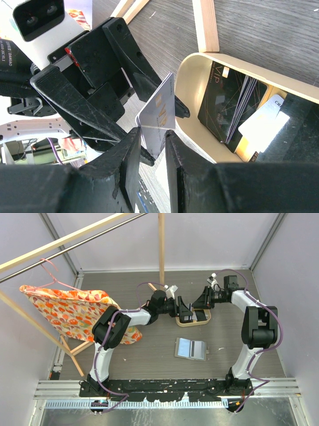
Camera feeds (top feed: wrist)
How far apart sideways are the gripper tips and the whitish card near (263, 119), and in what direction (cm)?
right by 10.2 cm
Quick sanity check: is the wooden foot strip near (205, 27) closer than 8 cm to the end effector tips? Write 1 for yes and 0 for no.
0
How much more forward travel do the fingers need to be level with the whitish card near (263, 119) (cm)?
2.2 cm
